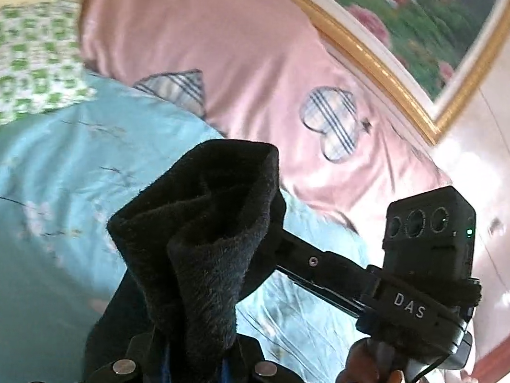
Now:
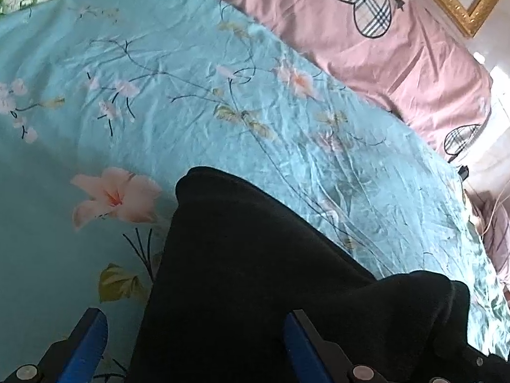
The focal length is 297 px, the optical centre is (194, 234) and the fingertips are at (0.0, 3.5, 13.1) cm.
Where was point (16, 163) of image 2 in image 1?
[49, 281]
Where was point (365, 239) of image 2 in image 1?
[293, 349]
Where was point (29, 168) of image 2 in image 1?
[59, 287]
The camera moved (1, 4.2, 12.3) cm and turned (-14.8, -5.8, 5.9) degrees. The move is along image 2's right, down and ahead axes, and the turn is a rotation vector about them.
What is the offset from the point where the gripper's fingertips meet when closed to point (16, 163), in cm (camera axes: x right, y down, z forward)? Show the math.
In image 1: (49, 281)
Lens distortion: too large to triangulate
Estimated depth ≈ 18.9 cm
Right of the camera ≈ -13.4 cm
Down from the camera ≈ -5.3 cm
Offset = (right, down, depth) - fingertips = (-13.4, -5.3, 18.9) - (0.0, 3.5, 13.1) = (-13.4, -8.8, 5.8) cm
Between the fingers? no
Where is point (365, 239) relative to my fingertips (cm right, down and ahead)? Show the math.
In image 1: (293, 349)
Lens distortion: too large to triangulate
Estimated depth ≈ 30.0 cm
Right of the camera ≈ 19.6 cm
Down from the camera ≈ 0.6 cm
Offset = (right, down, depth) - fingertips = (19.6, 0.6, 30.0) - (0.0, 3.5, 13.1) = (19.6, -2.9, 16.9) cm
Between the fingers? no
